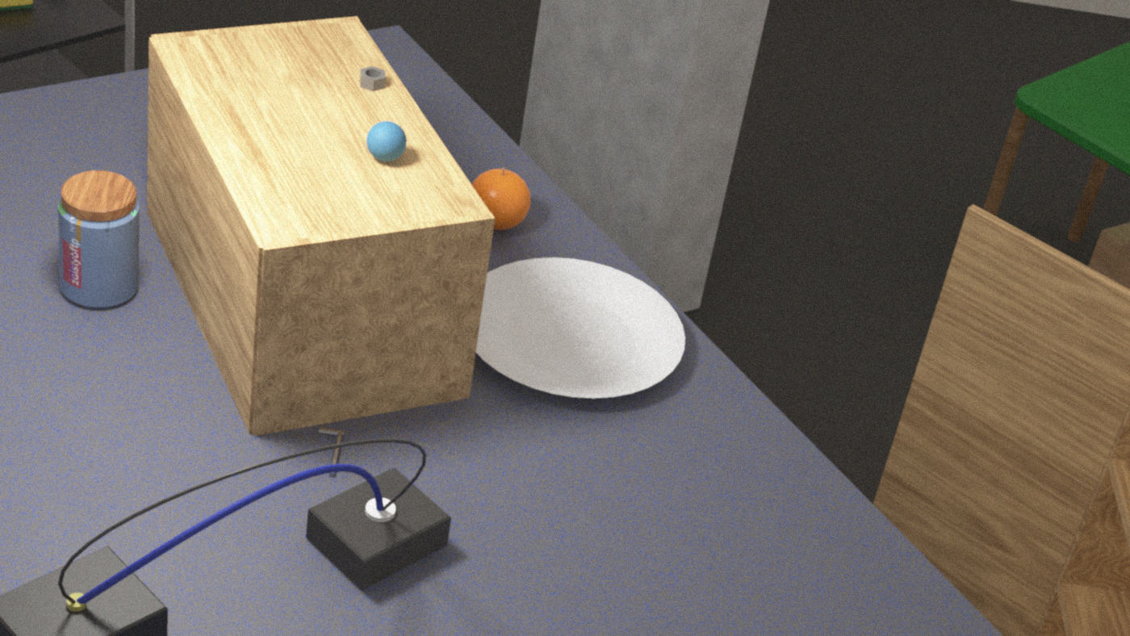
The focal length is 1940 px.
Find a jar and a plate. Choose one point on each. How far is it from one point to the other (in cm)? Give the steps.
Jar: pixel (98, 239), depth: about 197.7 cm
Plate: pixel (577, 328), depth: about 211.8 cm
Offset in the image plane: about 49.8 cm
Depth offset = 211.8 - 197.7 = 14.1 cm
Straight-line distance = sqrt(offset in the image plane^2 + depth offset^2) = sqrt(49.8^2 + 14.1^2) = 51.8 cm
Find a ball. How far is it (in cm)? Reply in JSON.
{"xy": [386, 141], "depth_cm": 189.5}
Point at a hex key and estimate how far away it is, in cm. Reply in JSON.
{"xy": [338, 440], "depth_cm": 191.7}
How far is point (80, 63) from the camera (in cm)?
403.7
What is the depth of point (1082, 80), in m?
3.612
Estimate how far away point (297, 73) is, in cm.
203.1
